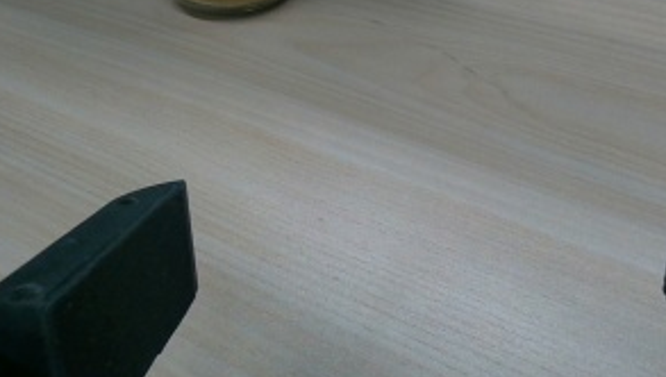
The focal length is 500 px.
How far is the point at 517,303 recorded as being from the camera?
0.484 feet

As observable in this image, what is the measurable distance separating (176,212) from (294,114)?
0.128m

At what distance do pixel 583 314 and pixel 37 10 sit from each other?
0.308m

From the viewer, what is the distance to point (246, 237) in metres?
0.172

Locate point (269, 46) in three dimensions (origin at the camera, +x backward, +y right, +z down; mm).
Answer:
(-249, -31, -71)

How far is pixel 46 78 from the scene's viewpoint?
23.9 cm

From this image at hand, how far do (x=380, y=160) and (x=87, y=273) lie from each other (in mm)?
134

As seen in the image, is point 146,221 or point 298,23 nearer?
point 146,221

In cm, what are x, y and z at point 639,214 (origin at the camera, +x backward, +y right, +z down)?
(-16.5, 10.9, 0.9)

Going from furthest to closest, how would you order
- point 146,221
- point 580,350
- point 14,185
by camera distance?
point 14,185
point 580,350
point 146,221

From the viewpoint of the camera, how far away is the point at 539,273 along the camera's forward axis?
0.504 feet

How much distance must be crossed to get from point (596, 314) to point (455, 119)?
0.305 ft

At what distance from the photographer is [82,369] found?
0.213 ft

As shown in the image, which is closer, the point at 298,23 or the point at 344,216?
the point at 344,216

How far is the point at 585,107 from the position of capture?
20.3 centimetres

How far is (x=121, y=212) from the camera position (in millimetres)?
80

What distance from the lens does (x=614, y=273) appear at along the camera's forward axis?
151 mm

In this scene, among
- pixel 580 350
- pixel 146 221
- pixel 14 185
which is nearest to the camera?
pixel 146 221

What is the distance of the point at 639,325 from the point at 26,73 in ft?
0.894

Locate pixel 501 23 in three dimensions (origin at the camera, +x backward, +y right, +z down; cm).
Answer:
(-25.3, 9.0, -8.9)

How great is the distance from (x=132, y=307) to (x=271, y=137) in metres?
0.129

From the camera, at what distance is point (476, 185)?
0.179m

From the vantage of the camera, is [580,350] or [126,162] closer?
[580,350]
